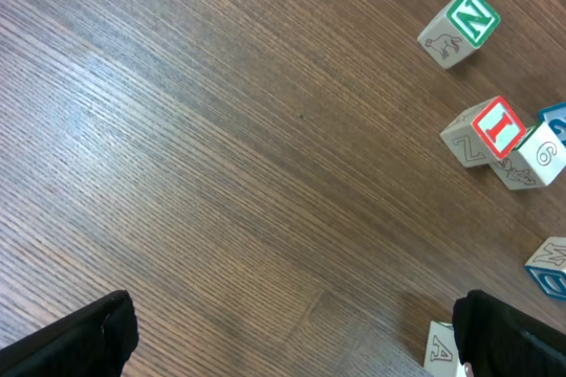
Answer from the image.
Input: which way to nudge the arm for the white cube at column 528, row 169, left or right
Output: Pretty sure it's right.
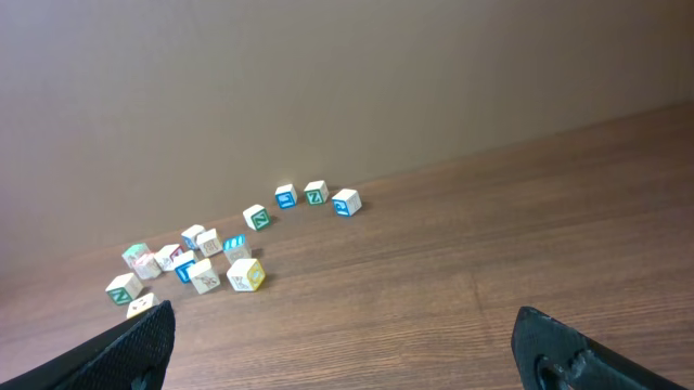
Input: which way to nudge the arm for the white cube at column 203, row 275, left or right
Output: Pretty sure it's left.
